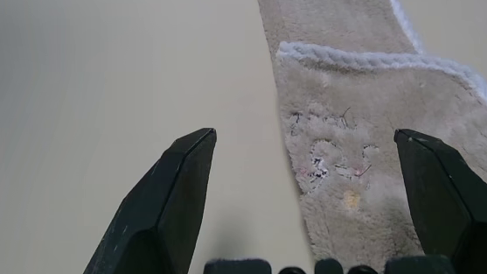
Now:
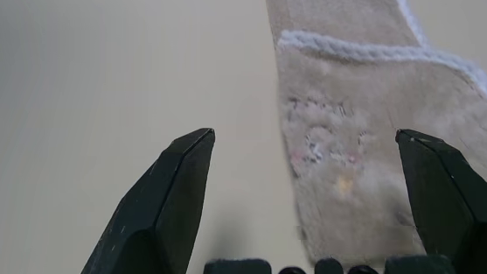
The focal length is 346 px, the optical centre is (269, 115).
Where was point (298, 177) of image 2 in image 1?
[304, 193]
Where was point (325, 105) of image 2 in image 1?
[327, 117]
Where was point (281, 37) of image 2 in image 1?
[279, 48]
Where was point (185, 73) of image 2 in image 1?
[183, 89]
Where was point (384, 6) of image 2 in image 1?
[379, 12]
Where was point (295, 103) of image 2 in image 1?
[297, 117]
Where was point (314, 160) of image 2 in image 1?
[319, 176]
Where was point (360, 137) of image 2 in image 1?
[364, 150]
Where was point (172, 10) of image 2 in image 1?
[166, 24]
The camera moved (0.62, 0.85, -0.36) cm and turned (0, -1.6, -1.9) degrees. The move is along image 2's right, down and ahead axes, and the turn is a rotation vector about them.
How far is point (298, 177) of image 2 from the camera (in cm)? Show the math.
In image 1: (304, 193)
Lens distortion: small
With the camera's turn undone = (304, 193) rotated by (0, 1.6, 1.9) degrees = (311, 195)
Disparity in y = 195 - 177 = 18 px
Pixels from centre = 195 - 115 = 80 px
Depth = (focal length * move down - pixels from centre * move ahead) / disparity = (346 * 0.85 - 80 * (-0.36)) / 18 = (294.1 - (-28.8)) / 18 = 322.9 / 18 = 17.9 cm
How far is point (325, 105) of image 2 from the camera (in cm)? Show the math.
In image 1: (327, 117)
Lens distortion: small
With the camera's turn undone = (327, 117) rotated by (0, 1.6, 1.9) degrees = (337, 119)
Disparity in y = 119 - 105 = 14 px
Pixels from centre = 119 - 115 = 4 px
Depth = (focal length * move down - pixels from centre * move ahead) / disparity = (346 * 0.85 - 4 * (-0.36)) / 14 = (294.1 - (-1.44)) / 14 = 295.54 / 14 = 21.1 cm
